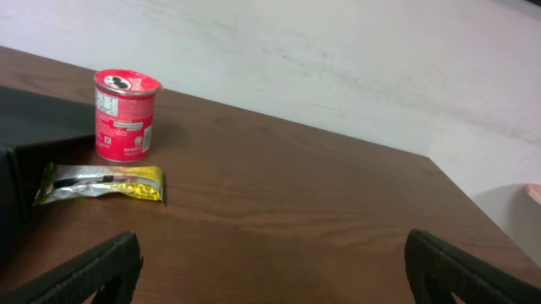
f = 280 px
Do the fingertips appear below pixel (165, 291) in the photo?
nope

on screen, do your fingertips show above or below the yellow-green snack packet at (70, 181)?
below

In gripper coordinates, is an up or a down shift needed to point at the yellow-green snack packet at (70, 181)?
down

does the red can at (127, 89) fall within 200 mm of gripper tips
nope

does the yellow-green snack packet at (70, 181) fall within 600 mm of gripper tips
yep

